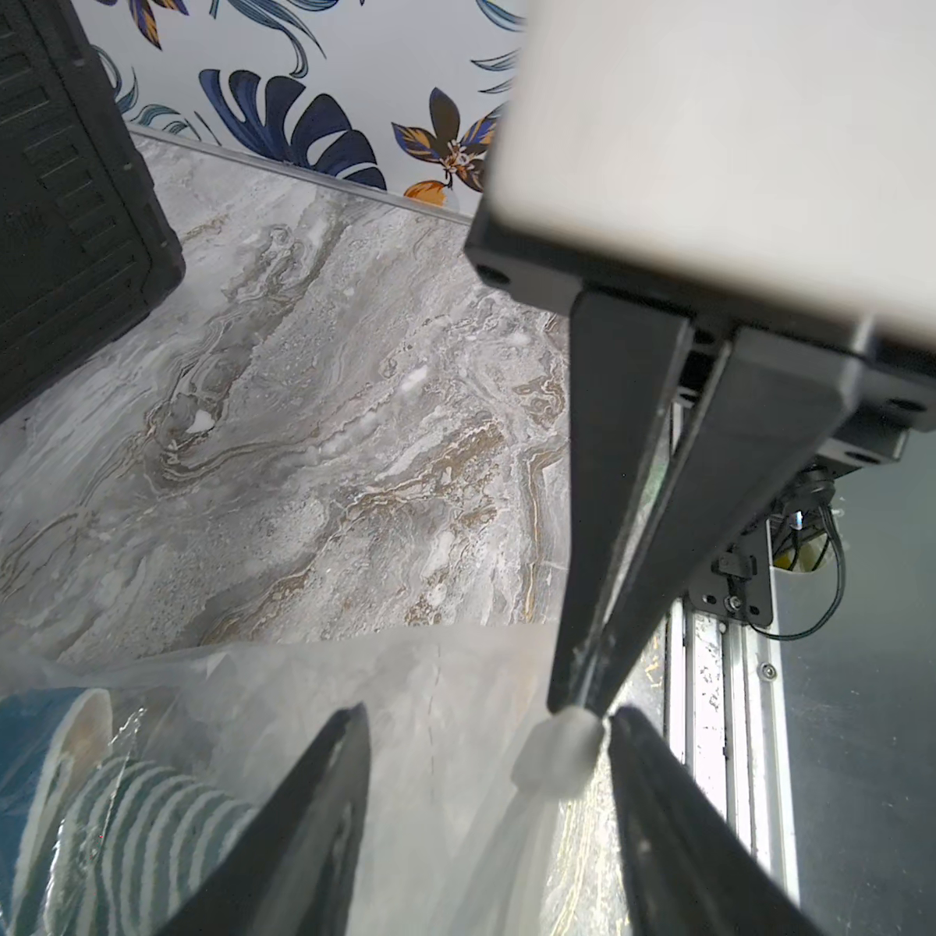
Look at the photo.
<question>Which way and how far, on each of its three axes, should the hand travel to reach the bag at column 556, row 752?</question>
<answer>1.2 centimetres right, 0.6 centimetres down, 0.3 centimetres forward</answer>
